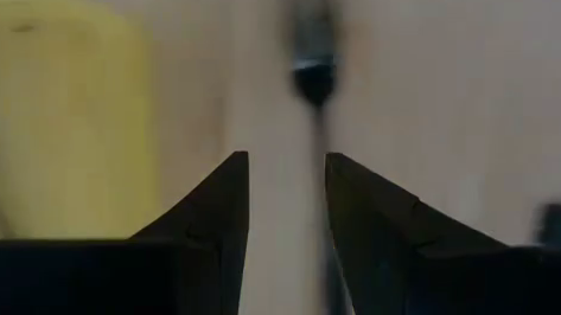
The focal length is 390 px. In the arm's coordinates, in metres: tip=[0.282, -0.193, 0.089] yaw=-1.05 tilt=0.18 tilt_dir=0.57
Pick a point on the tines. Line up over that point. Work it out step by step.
Tines: at (311, 2)
Spot straight below the gripper: (281, 110)
Gap right in the picture ~ 0.014 m
Gap up in the picture ~ 0.057 m
Picture right, in the arm's axes = (cos(yaw), sin(yaw)) = (cos(-1.05), sin(-1.05)) = (0.498, -0.867)
Picture up, in the arm's axes = (-sin(yaw), cos(yaw)) = (0.867, 0.498)
Move = gap right * picture right + gap up * picture up = 0.014 * (0.498, -0.867) + 0.057 * (0.867, 0.498) = (0.056, 0.016) m
New position = tip + move = (0.282, -0.193) + (0.056, 0.016) = (0.338, -0.177) m
Length of the move = sqrt(0.056**2 + 0.016**2) = 0.058 m
Lined up before moving (within 0.02 m)? 0.058 >= 0.02, so no
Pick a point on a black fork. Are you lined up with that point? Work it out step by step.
Black fork: at (313, 66)
Spot straight below the gripper: (281, 110)
Gap right in the picture ~ 0.016 m
Gap up in the picture ~ 0.024 m
Picture right, in the arm's axes = (cos(yaw), sin(yaw)) = (cos(-1.05), sin(-1.05)) = (0.498, -0.867)
Picture up, in the arm's axes = (-sin(yaw), cos(yaw)) = (0.867, 0.498)
Move = gap right * picture right + gap up * picture up = 0.016 * (0.498, -0.867) + 0.024 * (0.867, 0.498) = (0.029, -0.002) m
New position = tip + move = (0.282, -0.193) + (0.029, -0.002) = (0.311, -0.195) m
Length of the move = sqrt(0.029**2 + (-0.002)**2) = 0.029 m
Lined up (within 0.02 m)? 0.029 >= 0.02, so no
